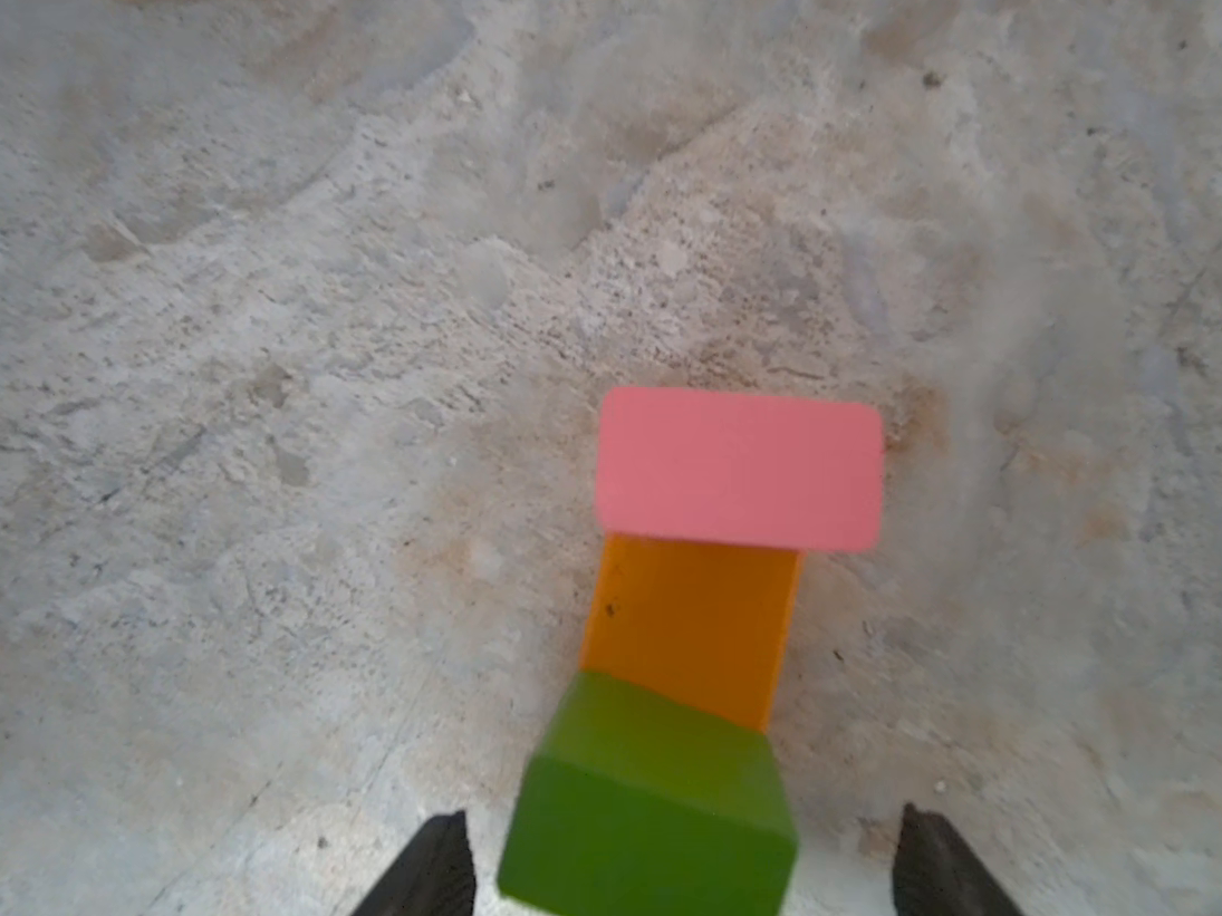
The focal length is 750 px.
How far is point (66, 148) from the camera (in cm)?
12.4
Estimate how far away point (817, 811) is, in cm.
12.2
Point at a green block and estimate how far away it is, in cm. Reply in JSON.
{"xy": [655, 845], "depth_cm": 7.6}
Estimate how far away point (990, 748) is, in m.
0.122
